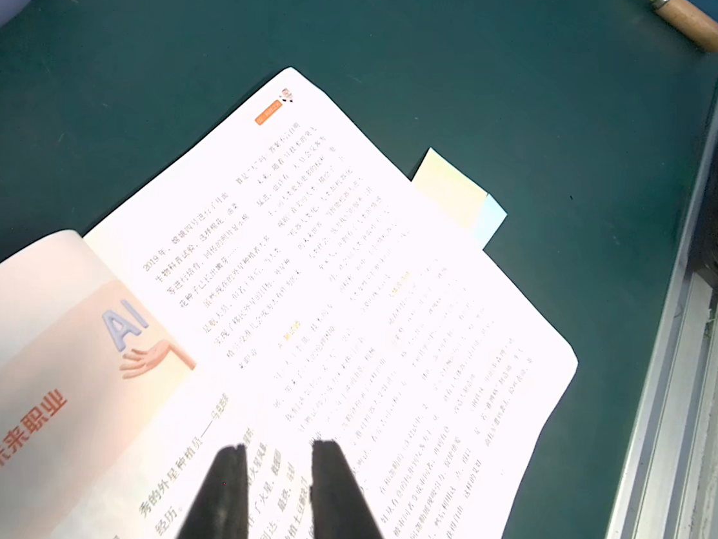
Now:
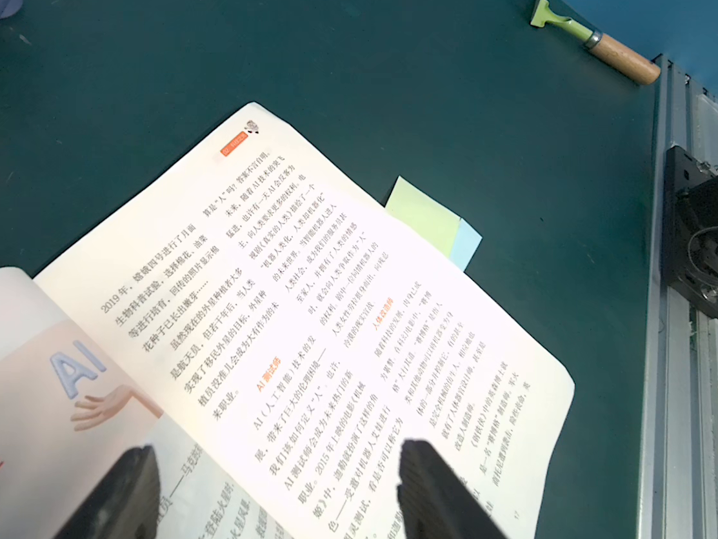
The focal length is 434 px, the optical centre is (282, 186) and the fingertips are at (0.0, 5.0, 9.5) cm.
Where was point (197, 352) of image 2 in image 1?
[226, 311]
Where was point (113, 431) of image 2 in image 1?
[155, 380]
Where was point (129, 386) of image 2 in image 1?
[168, 341]
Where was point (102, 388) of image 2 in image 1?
[145, 343]
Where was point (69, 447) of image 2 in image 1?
[118, 391]
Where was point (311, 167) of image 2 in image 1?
[342, 139]
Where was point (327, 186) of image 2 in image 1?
[355, 159]
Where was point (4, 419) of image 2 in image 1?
[67, 365]
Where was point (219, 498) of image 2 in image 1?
[241, 440]
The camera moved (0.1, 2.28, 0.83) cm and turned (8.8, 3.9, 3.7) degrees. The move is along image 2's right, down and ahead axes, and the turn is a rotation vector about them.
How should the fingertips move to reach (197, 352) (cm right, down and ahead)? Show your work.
Same point in image 1: (226, 311)
Lens distortion: small
With the camera's turn undone = (226, 311) rotated by (-8.8, -3.9, -3.7) degrees = (202, 394)
Shift in y = 394 − 352 = 42 px
Pixels from centre = 394 − 186 = 208 px
Depth = (focal length × move down − pixels from centre × move ahead) ÷ shift = (434 × 2.28 − 208 × 0.83) ÷ 42 = (989.52 − 172.64) ÷ 42 = 816.88 ÷ 42 = 19.4 cm
Right of the camera ≈ -3.8 cm
Down from the camera ≈ 7.0 cm
Offset = (right, down, depth) − fingertips = (-3.8, 7.0, 19.4) − (0.0, 5.0, 9.5) = (-3.8, 2.0, 9.9) cm
Between the fingers? no
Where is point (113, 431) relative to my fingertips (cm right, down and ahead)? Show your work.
Same point in image 1: (155, 380)
Lens distortion: small
With the camera's turn undone = (155, 380) rotated by (-8.8, -3.9, -3.7) degrees = (126, 482)
Shift in y = 482 − 431 = 51 px
Pixels from centre = 482 − 186 = 296 px
Depth = (focal length × move down − pixels from centre × move ahead) ÷ shift = (434 × 2.28 − 296 × 0.83) ÷ 51 = (989.52 − 245.68) ÷ 51 = 743.84 ÷ 51 = 14.6 cm
Right of the camera ≈ -5.7 cm
Down from the camera ≈ 7.7 cm
Offset = (right, down, depth) − fingertips = (-5.7, 7.7, 14.6) − (0.0, 5.0, 9.5) = (-5.7, 2.7, 5.1) cm
Between the fingers? no
